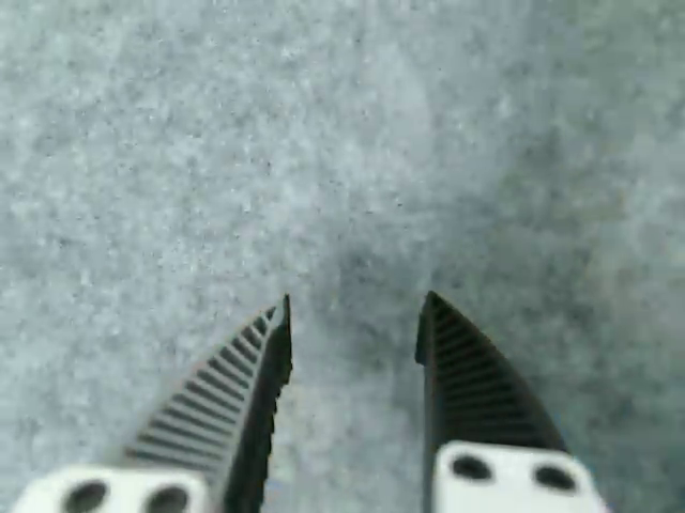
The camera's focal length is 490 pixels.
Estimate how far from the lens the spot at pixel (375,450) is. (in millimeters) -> 127
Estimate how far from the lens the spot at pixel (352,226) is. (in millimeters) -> 132
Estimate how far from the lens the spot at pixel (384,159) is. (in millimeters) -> 132
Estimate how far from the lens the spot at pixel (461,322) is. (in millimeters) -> 111
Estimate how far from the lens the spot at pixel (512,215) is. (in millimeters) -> 125
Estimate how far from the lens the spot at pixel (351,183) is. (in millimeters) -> 133
